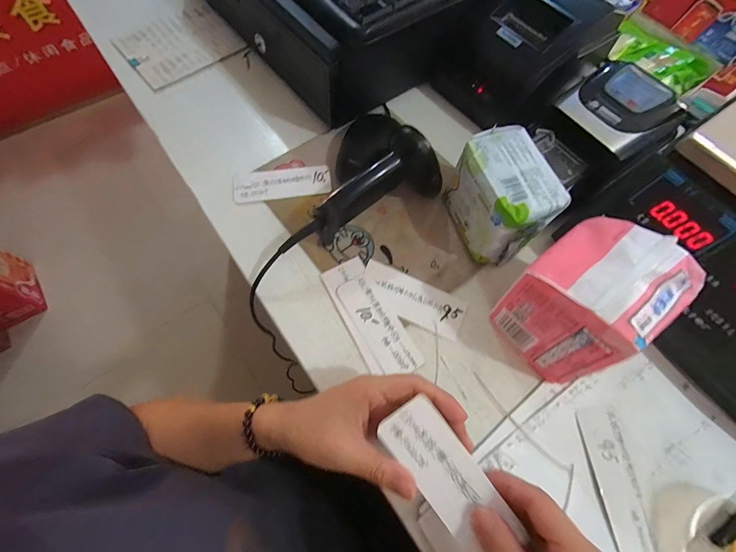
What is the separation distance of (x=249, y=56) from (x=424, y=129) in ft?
0.835

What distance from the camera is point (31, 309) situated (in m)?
1.058

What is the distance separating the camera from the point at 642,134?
0.369 meters

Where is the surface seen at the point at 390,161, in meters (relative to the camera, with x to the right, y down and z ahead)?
(0.021, -0.112, 0.333)

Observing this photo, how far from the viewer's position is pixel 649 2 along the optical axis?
143.9 centimetres

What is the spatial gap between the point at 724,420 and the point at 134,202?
2181 mm

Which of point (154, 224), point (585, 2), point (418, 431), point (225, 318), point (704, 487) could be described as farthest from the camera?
point (154, 224)

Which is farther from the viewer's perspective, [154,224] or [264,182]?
[154,224]

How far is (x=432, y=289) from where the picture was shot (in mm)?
354

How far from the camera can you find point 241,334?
3.497ft

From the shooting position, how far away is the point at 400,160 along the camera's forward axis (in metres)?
0.333

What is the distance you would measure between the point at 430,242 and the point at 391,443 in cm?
21.4

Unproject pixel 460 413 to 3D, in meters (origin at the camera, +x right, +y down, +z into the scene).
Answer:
(0.063, 0.095, 0.236)

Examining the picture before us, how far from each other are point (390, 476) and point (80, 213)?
2.055 metres

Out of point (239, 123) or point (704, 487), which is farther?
point (239, 123)

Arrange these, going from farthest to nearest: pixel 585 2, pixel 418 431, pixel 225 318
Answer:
pixel 225 318
pixel 585 2
pixel 418 431

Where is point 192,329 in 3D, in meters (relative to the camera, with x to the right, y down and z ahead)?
(-0.584, 0.178, 1.104)

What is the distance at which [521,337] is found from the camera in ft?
1.029

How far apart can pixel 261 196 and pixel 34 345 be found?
1.226 meters

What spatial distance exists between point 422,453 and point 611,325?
0.504ft

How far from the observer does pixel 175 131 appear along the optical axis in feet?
1.417

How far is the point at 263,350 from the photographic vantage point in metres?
1.033

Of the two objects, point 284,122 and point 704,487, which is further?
point 284,122
